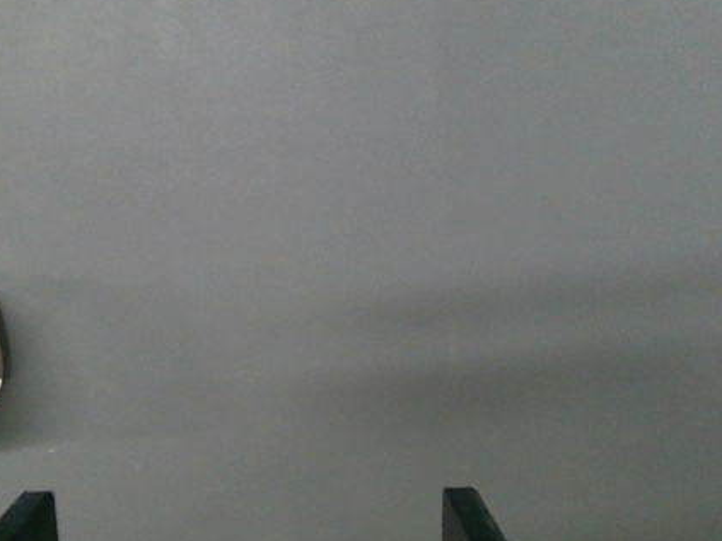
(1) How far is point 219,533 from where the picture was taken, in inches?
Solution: 24.5 inches.
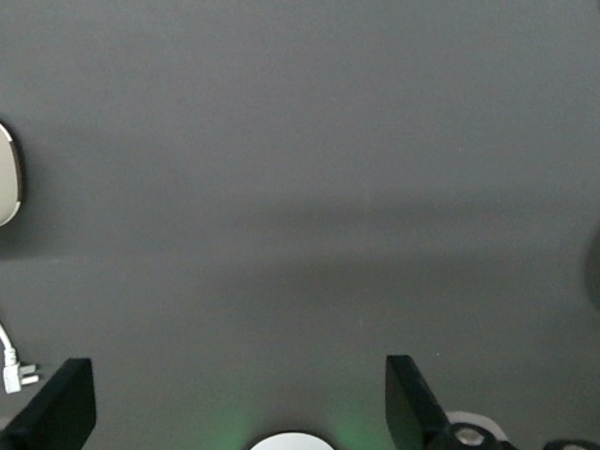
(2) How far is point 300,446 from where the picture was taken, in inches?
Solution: 27.2 inches.
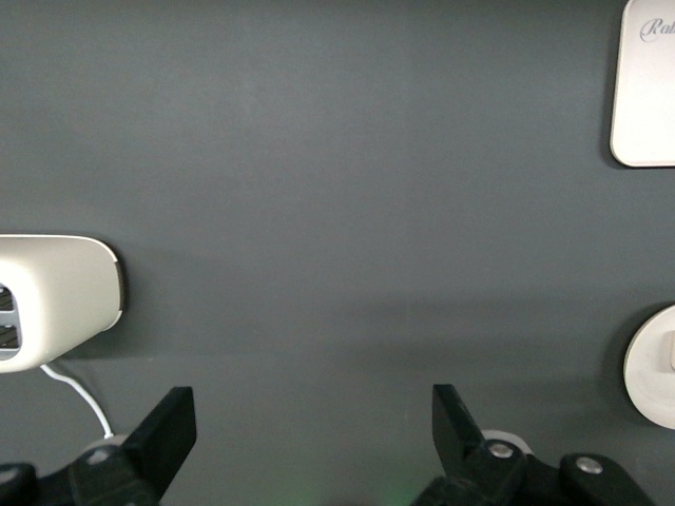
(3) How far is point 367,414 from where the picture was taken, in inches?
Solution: 24.2 inches.
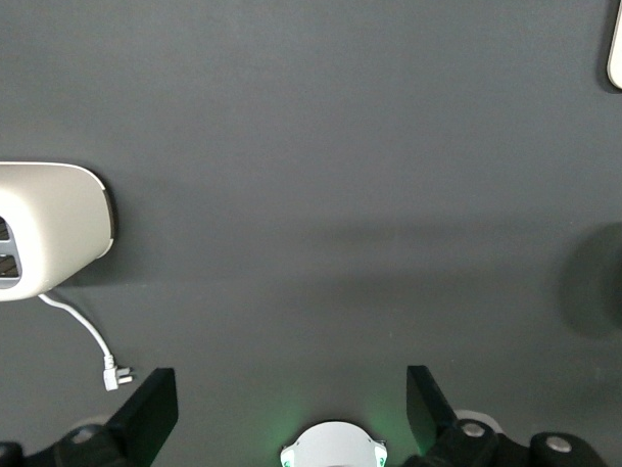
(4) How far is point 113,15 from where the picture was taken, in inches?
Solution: 19.5 inches.
